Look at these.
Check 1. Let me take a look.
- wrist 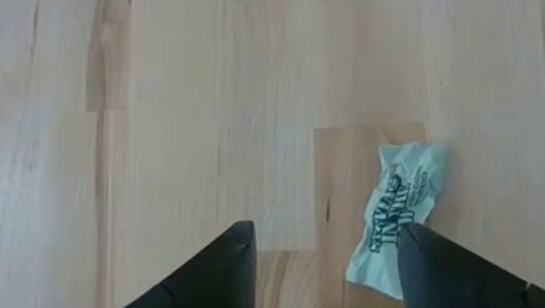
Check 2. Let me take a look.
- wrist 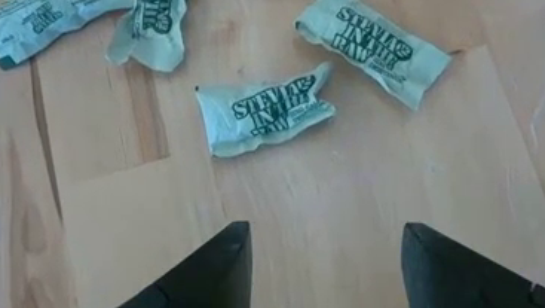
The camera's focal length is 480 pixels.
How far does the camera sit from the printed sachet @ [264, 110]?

173 mm

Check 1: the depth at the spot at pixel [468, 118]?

176 mm

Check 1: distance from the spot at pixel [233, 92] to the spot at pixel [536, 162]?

120 mm

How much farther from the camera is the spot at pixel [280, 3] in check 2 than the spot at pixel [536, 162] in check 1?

27 mm

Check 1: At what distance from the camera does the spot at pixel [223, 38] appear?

212 mm

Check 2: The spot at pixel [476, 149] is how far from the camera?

178 mm

